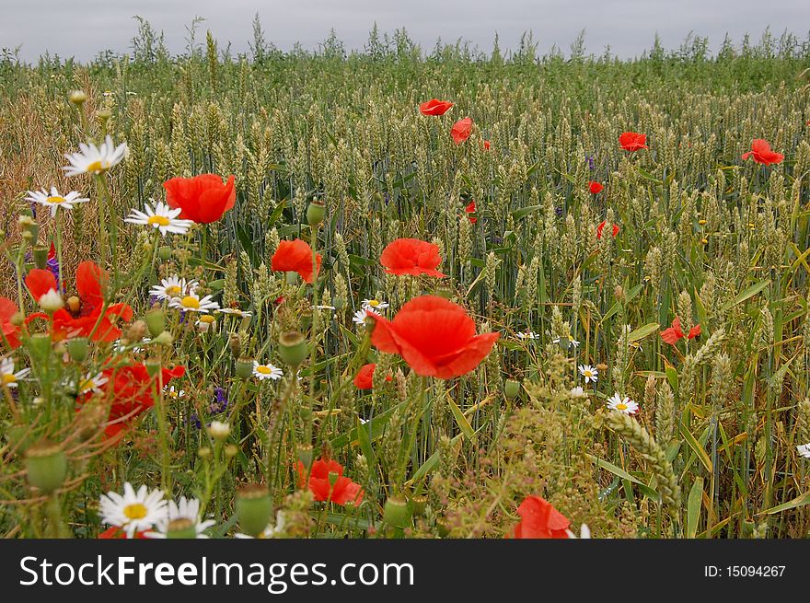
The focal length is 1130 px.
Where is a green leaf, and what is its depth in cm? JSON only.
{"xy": [694, 507], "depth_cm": 95.2}
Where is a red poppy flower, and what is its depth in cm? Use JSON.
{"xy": [433, 338], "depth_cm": 71.4}
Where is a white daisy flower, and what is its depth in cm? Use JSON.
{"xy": [182, 514], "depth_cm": 60.9}
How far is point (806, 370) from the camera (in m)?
1.18
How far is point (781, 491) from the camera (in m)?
1.23
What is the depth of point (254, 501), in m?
0.59
